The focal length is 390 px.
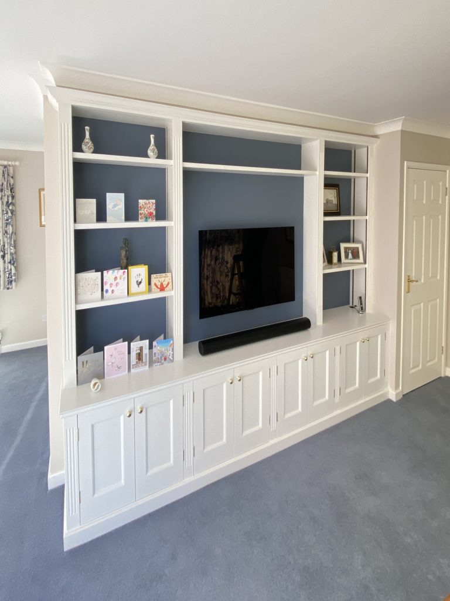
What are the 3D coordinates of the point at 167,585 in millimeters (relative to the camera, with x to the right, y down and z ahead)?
(-268, 1336, 1814)

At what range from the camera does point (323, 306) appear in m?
3.74

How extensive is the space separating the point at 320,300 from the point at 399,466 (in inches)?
54.5

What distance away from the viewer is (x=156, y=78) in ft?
7.26

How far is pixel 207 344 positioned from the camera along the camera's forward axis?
2.65 m

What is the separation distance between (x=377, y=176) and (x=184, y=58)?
2.27 m

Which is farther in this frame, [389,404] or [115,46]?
[389,404]

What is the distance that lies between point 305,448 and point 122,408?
149 cm

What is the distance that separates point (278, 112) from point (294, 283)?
1.34 m

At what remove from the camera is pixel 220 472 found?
8.41ft

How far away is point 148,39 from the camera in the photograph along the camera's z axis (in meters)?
1.75

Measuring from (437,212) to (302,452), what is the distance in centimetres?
264

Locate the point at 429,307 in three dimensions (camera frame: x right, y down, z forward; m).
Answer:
(2.04, 0.07, 3.86)

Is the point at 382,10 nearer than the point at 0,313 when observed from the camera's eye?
Yes

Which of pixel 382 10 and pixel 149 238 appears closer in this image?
pixel 382 10

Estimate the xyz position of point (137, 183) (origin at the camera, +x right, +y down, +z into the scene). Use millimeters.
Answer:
(-568, -763, 2523)

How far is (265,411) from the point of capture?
9.09 feet

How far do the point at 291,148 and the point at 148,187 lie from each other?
4.47 feet

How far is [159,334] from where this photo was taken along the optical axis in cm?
275

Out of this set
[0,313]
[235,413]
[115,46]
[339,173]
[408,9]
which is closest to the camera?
[408,9]

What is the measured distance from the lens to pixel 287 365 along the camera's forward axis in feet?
9.34

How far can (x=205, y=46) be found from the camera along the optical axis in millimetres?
1823

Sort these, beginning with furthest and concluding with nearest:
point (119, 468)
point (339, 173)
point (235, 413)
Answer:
point (339, 173) > point (235, 413) > point (119, 468)
